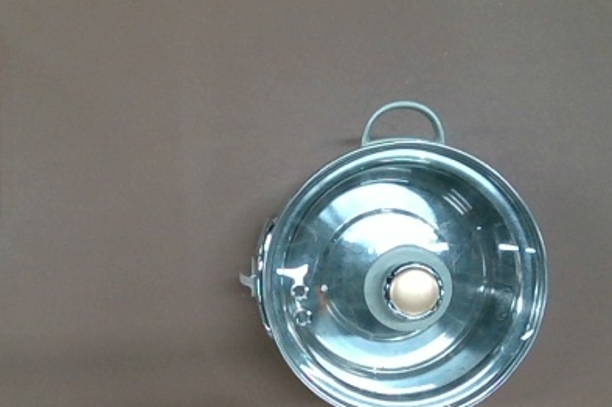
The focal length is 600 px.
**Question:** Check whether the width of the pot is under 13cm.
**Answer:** no

